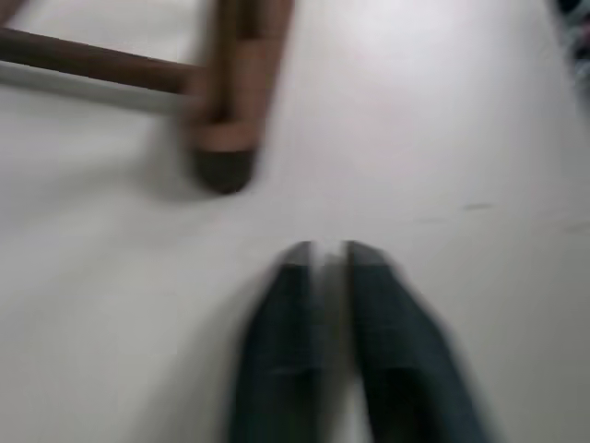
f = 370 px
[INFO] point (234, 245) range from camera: 9.9 cm
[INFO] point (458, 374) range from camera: 6.4 cm
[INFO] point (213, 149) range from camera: 9.6 cm
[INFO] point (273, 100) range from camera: 12.6 cm
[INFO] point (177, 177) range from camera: 11.0 cm
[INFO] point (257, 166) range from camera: 10.8 cm
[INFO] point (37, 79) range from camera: 11.7 cm
